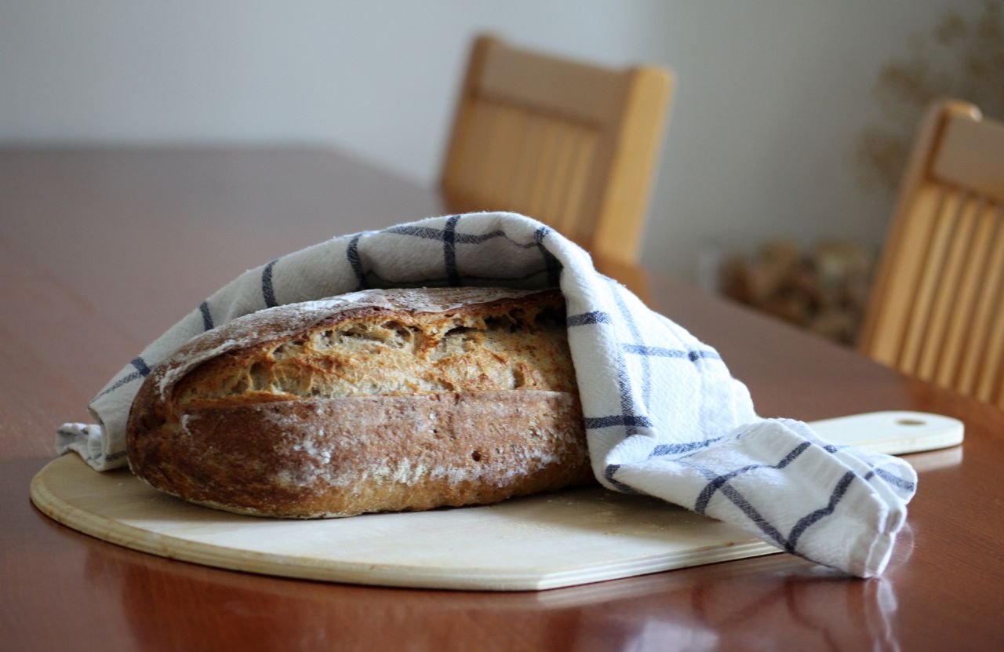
**Question:** What's the spatial distance between the spot at (x=240, y=300) and the wooden cutting board located at (x=445, y=538)?
1: 20.0 cm
2: 37.4 cm
**Answer:** 1: 20.0 cm

**Question:** What is the depth value of the white checkered towel located at (x=616, y=369)?
1: 95.0 cm
2: 169.1 cm
**Answer:** 1: 95.0 cm

**Question:** Distance of the loaf of bread located at (x=368, y=404) from the lens?
1: 90.2 cm
2: 165.9 cm
3: 49.1 cm
**Answer:** 1: 90.2 cm

**Question:** Estimate the camera's range to the wooden cutting board located at (x=445, y=538).
1: 243.8 cm
2: 405.5 cm
3: 146.6 cm
4: 88.2 cm
**Answer:** 4: 88.2 cm

**Question:** How far into the scene is the spot at (x=425, y=489), counting from the camera?
1: 203.7 cm
2: 90.8 cm
3: 136.0 cm
**Answer:** 2: 90.8 cm

**Question:** Depth estimate for the spot at (x=747, y=446), please.
1: 155.4 cm
2: 58.5 cm
3: 95.3 cm
**Answer:** 3: 95.3 cm

**Question:** The spot at (x=240, y=300) is less than 70 cm from camera, true?
1: Yes
2: No
**Answer:** 2: No

**Question:** Camera-to-spot at (x=740, y=476) range?
1: 51.0 cm
2: 162.3 cm
3: 91.0 cm
**Answer:** 3: 91.0 cm

